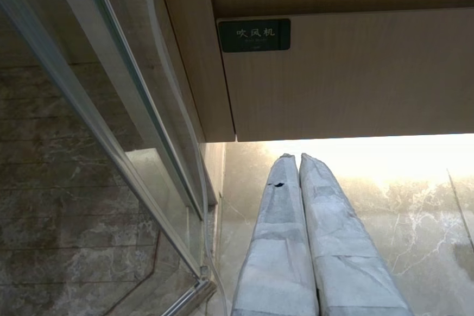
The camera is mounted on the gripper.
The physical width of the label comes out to 43 millimetres.
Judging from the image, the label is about 94 millimetres long.
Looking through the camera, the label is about 458 millimetres away.
